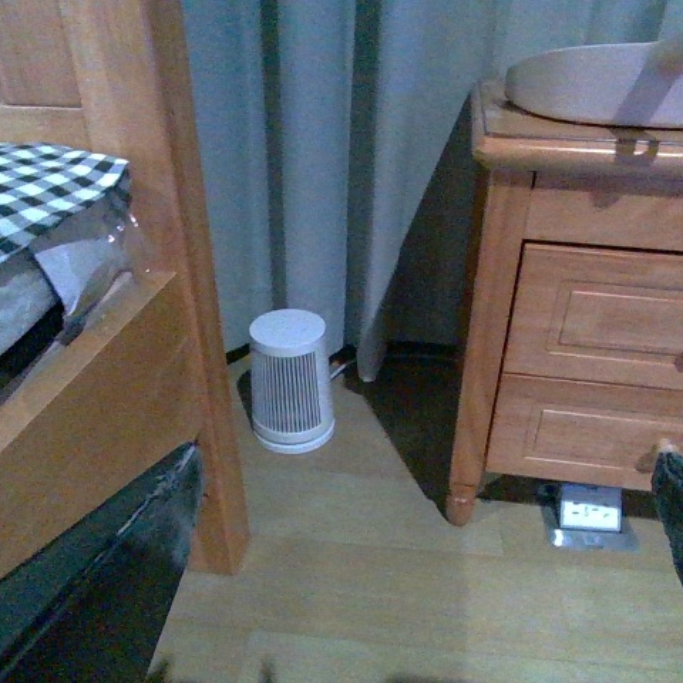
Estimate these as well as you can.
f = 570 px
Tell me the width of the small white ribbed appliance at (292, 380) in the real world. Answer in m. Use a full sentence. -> To fit around the small white ribbed appliance at (292, 380), the fingers should spread 0.118 m.
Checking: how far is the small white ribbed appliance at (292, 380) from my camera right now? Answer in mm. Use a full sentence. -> The z-distance from the camera to the small white ribbed appliance at (292, 380) is 818 mm.
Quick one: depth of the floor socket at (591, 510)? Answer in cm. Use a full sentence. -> The camera is separated from the floor socket at (591, 510) by 73.5 cm.
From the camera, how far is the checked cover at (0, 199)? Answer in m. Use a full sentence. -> Measured from the camera, the checked cover at (0, 199) is 0.323 m away.
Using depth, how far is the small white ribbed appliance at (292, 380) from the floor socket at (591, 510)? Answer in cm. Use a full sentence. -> The 3D distance between the small white ribbed appliance at (292, 380) and the floor socket at (591, 510) comes to 44.0 cm.
